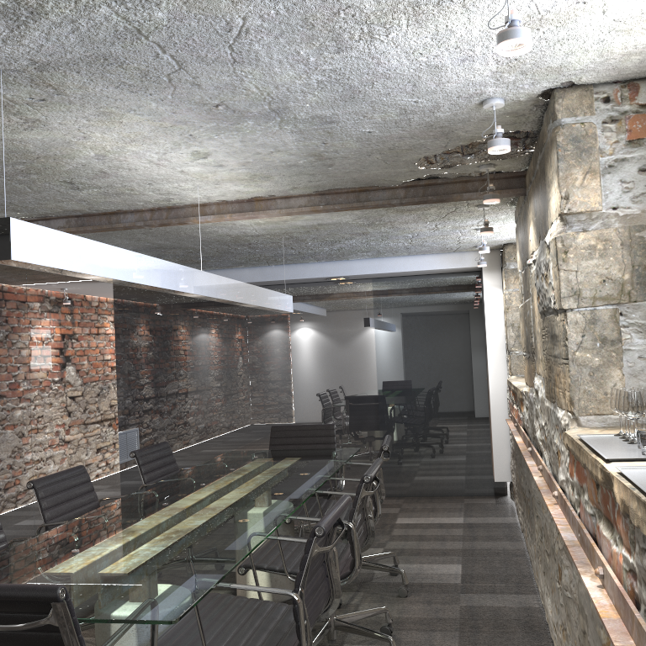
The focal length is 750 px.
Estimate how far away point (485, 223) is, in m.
4.282
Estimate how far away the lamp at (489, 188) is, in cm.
337.0
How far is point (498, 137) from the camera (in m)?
2.441
